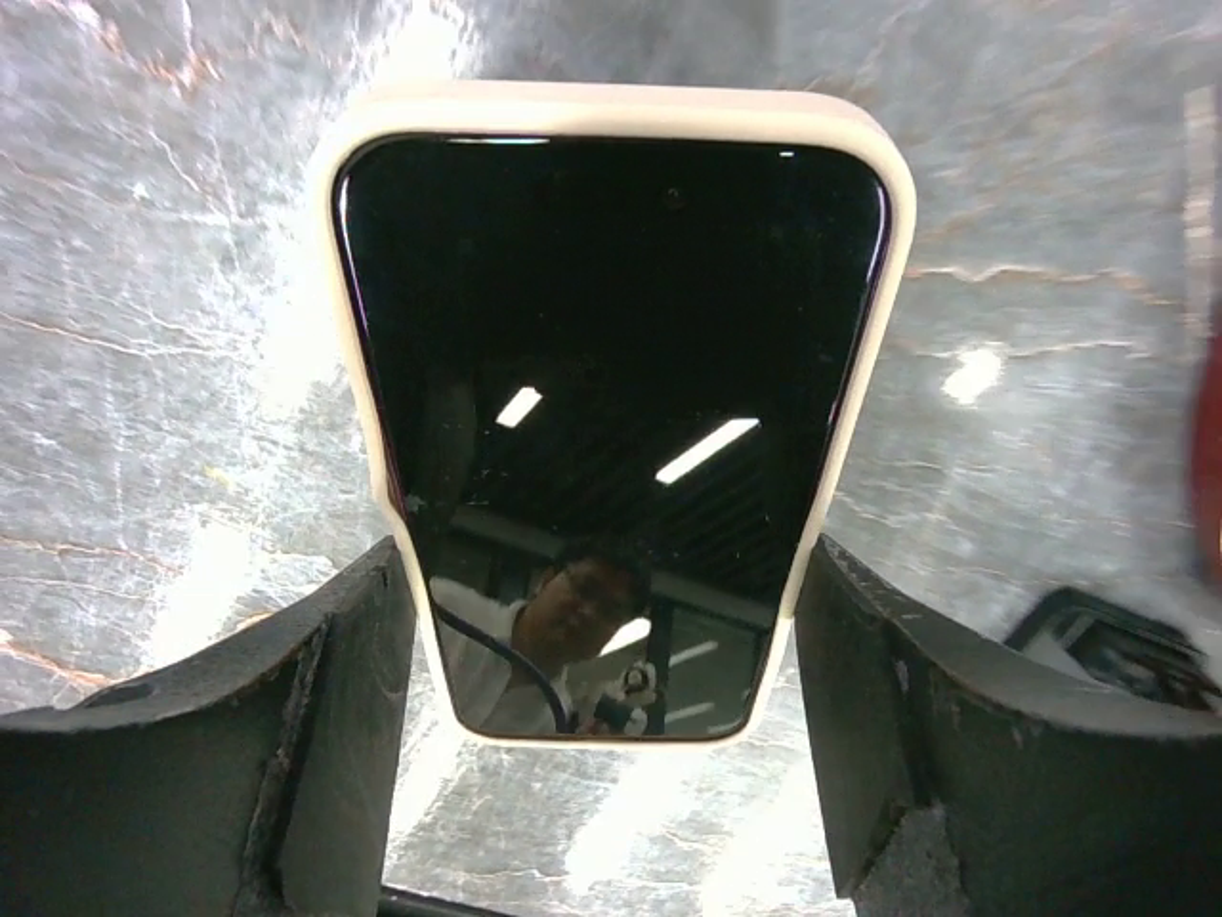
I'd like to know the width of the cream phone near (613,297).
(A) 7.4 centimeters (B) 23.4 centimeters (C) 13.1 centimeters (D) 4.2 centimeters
A
